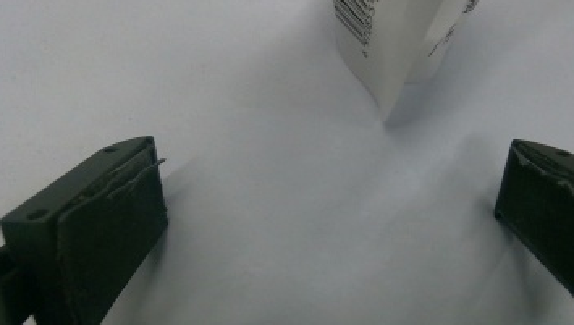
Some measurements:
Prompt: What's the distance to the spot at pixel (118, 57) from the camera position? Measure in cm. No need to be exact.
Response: Around 12 centimetres.

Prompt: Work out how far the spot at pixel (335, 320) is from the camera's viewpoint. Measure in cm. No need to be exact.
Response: I'd say 8 centimetres.

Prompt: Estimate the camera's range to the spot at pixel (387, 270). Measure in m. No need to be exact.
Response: The camera is 0.09 metres from the spot at pixel (387, 270).

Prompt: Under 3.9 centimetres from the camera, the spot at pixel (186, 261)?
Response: no

